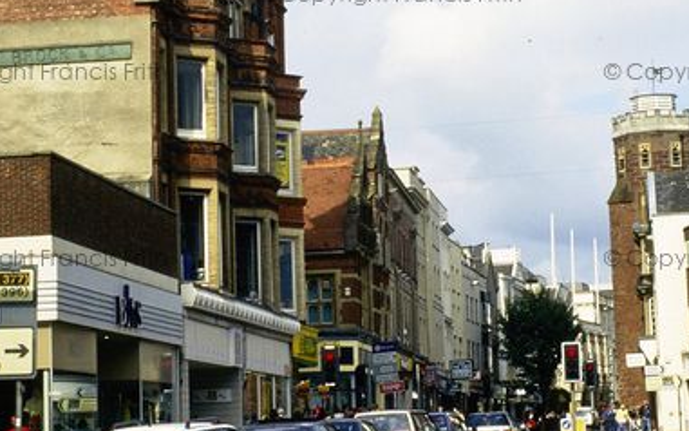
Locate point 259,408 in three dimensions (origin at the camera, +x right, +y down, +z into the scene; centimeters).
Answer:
(-273, 618, 4982)

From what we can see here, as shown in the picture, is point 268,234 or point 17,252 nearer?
point 17,252

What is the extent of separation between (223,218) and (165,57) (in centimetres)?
532

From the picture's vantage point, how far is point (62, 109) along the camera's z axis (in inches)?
1623

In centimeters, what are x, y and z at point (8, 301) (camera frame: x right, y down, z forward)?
(-687, 176, 3196)

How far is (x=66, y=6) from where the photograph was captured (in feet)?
137

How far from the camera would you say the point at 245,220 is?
4765cm

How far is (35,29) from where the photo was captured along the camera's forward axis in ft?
137

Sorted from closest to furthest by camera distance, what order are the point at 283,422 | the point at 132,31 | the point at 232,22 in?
the point at 283,422 < the point at 132,31 < the point at 232,22

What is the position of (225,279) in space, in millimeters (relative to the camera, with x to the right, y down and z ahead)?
(-3502, 1887, 45735)

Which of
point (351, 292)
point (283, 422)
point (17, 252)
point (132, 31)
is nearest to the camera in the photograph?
point (283, 422)

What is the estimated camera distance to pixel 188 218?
1739 inches

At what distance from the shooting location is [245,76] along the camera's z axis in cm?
4754

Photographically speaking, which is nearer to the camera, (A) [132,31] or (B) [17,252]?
(B) [17,252]

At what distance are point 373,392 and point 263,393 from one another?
826 inches

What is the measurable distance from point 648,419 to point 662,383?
187 inches

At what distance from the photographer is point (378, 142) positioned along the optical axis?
7898 cm

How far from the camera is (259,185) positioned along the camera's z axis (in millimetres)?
47755

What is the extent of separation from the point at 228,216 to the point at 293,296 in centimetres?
993

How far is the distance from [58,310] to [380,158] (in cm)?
4849

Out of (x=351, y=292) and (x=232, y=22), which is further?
(x=351, y=292)

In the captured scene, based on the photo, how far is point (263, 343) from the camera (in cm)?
4984

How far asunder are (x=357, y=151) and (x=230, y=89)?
1244 inches
